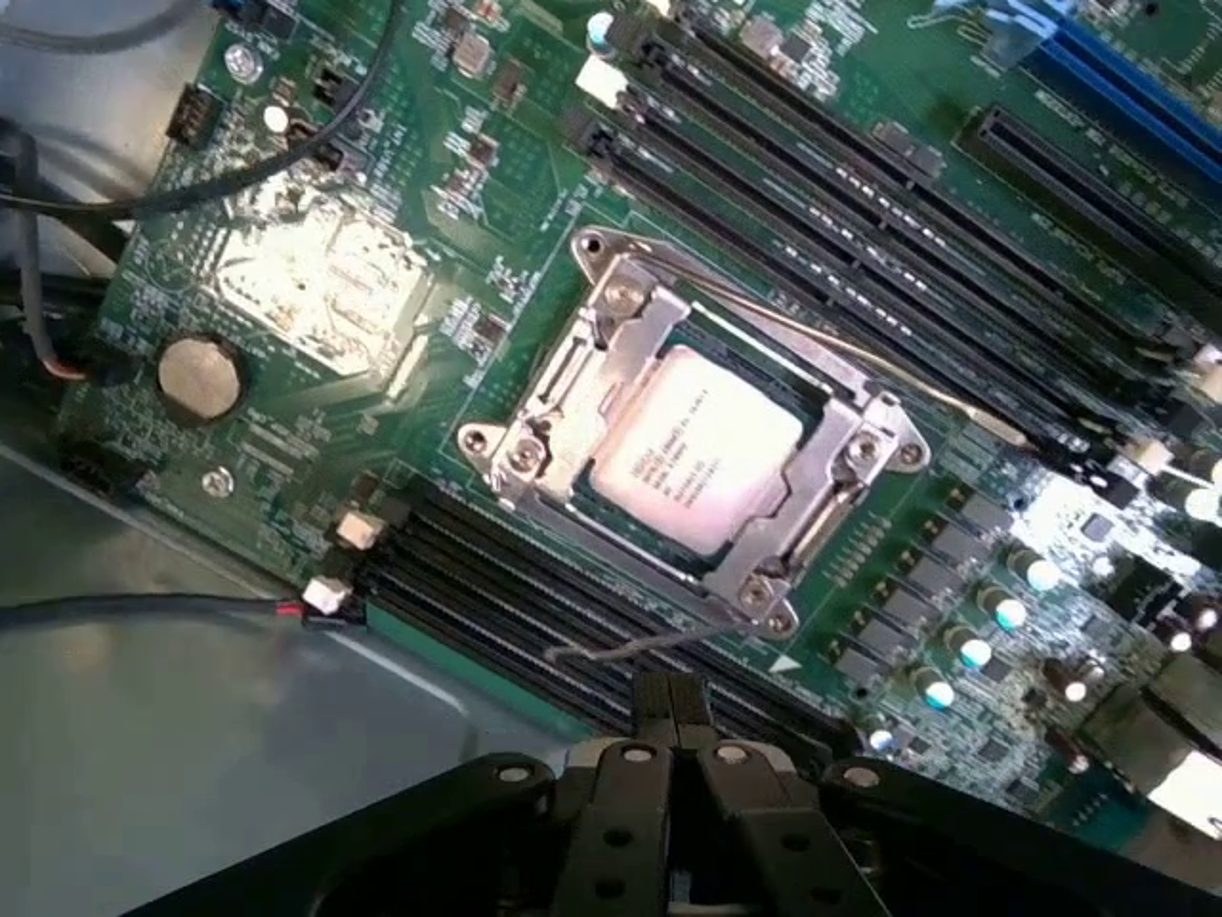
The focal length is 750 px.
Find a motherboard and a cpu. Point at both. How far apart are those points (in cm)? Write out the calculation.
Motherboard: pixel (487, 287), depth ≈ 18.0 cm
Cpu: pixel (694, 447), depth ≈ 18.1 cm
Difference in the image plane ≈ 6.3 cm
Depth difference = 18.1 − 18.0 = 0.1 cm
Straight-line distance = √(difference in the image plane² + depth difference²) = √(6.3² + 0.1²) = 6.3 cm
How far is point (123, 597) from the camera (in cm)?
16.7
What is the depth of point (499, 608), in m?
0.201
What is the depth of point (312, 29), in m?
0.165
